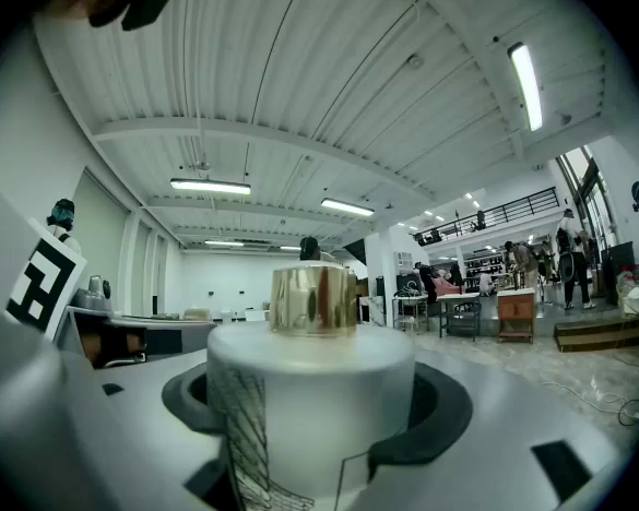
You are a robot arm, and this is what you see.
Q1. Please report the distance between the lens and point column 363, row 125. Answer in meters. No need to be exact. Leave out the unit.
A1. 1.53

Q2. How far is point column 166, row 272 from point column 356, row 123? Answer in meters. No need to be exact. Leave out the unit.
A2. 5.21

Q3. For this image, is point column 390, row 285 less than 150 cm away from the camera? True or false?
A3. false

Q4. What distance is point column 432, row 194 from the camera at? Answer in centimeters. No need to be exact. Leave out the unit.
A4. 286

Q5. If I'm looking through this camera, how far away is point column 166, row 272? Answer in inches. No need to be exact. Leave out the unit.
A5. 135

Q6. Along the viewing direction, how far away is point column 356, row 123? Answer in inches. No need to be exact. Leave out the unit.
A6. 60

